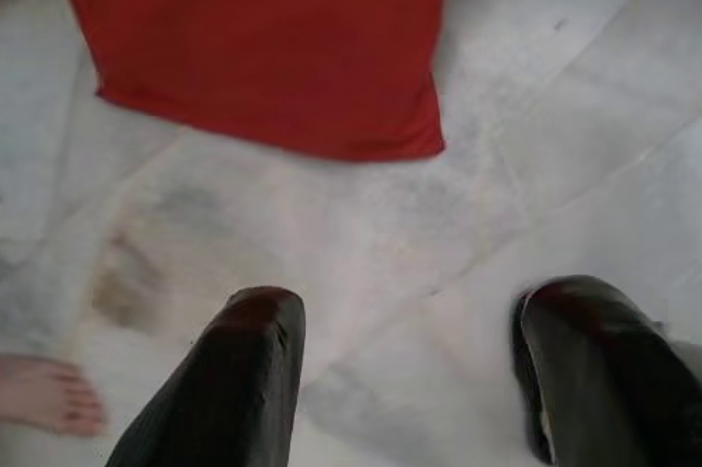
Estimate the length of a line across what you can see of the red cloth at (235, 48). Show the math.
True size ≈ 33.6 cm
Edges: (91, 48), (433, 48)
Size in the image = 433 - 91 = 342 px
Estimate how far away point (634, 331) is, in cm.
7.7
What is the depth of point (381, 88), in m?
0.53
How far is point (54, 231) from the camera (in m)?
0.71
